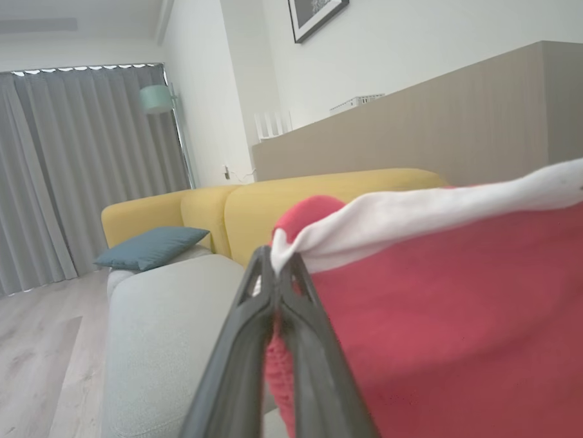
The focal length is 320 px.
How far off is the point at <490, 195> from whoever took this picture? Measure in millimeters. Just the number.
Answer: 99
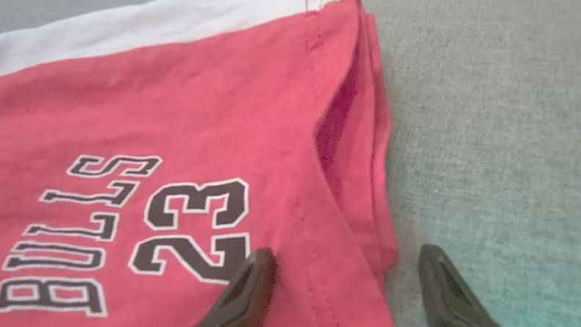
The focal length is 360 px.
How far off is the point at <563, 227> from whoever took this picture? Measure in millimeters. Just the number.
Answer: 89
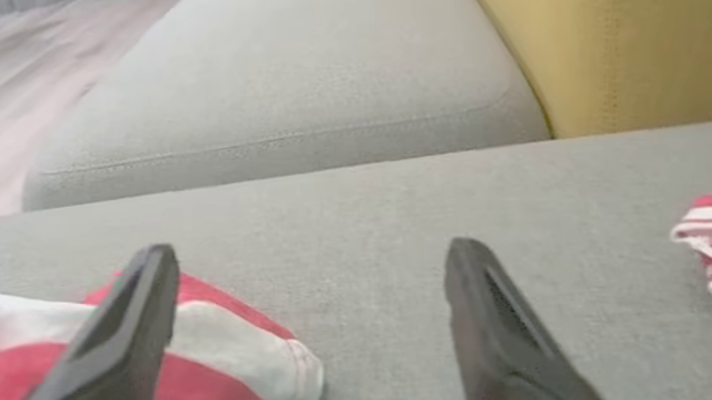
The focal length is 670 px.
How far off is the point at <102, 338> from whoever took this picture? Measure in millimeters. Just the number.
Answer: 84
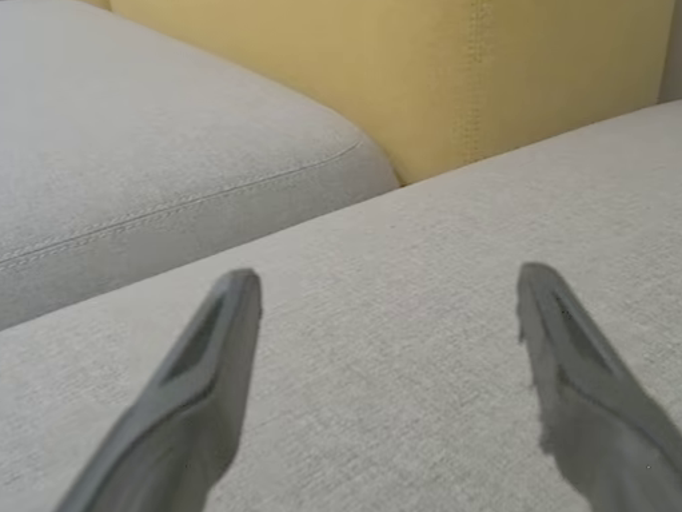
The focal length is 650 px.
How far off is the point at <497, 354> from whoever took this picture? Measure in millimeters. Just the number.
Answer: 240
